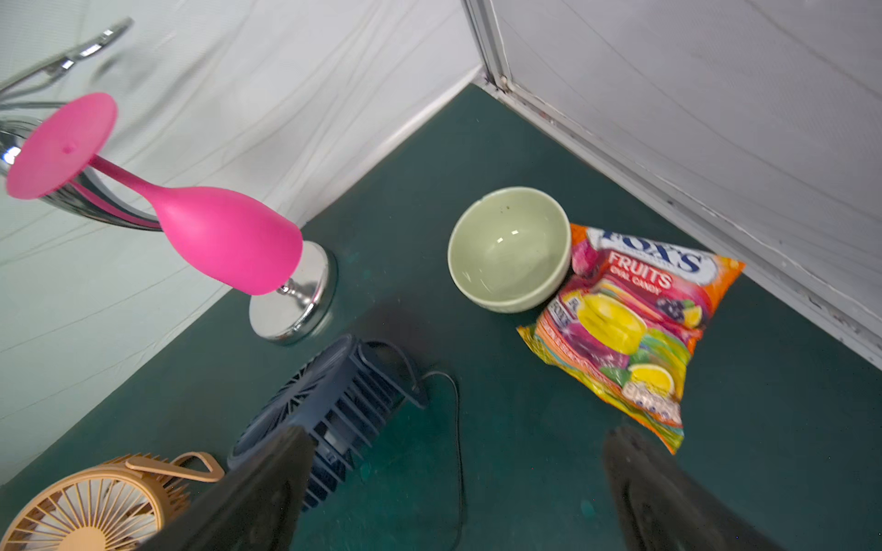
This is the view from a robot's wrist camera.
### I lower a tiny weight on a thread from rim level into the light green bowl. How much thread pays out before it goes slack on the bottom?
0.053 meters

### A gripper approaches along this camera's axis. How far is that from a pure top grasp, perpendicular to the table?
36 degrees

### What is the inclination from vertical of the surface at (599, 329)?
72 degrees

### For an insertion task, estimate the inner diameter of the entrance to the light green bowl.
0.110 meters

